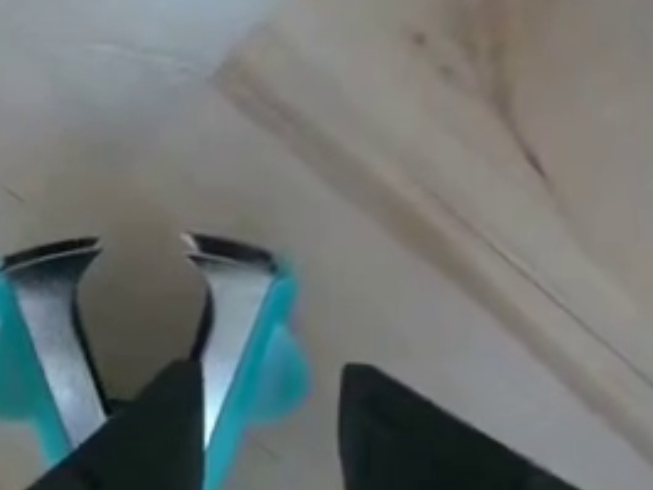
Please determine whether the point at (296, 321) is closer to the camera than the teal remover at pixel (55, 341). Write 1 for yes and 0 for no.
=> 0
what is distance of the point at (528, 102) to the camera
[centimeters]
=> 14.0 centimeters
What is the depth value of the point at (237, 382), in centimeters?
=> 11.5 centimeters
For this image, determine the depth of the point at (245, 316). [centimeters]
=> 11.4 centimeters
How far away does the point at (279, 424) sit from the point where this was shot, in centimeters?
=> 13.9 centimeters
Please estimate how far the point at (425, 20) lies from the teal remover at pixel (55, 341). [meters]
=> 0.078 meters
